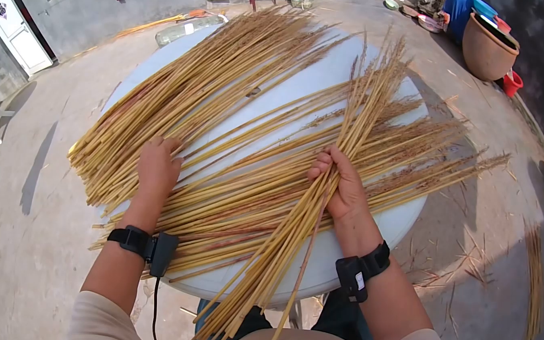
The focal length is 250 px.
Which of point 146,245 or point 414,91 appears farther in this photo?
point 414,91

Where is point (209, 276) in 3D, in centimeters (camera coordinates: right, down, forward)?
(-9.7, 17.1, 36.2)

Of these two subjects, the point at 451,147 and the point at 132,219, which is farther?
the point at 451,147

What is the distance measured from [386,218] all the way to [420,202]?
8.9 centimetres

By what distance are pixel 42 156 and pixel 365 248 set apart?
2259 millimetres

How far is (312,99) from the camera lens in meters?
0.55

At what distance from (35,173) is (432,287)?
276.7 cm

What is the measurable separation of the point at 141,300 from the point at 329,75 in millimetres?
1194

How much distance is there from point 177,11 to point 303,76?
278.3 cm

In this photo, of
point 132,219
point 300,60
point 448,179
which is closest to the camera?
point 132,219

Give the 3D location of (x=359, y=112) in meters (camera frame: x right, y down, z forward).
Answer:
(0.166, -0.108, 0.439)

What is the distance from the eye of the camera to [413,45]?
195.4 centimetres

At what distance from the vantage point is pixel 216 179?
1.438 ft

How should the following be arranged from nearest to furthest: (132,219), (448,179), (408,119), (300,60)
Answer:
(132,219) < (448,179) < (408,119) < (300,60)

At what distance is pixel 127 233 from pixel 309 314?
2.954ft

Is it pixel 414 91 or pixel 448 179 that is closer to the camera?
pixel 448 179

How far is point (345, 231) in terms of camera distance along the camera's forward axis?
1.177ft

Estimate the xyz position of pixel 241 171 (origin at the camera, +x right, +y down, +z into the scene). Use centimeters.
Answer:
(-5.5, 0.3, 44.5)

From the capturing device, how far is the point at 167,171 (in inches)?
14.62

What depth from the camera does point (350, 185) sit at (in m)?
0.36

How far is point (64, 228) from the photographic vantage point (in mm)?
1096

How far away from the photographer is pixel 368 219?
13.94 inches

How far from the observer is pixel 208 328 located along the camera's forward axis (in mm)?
309
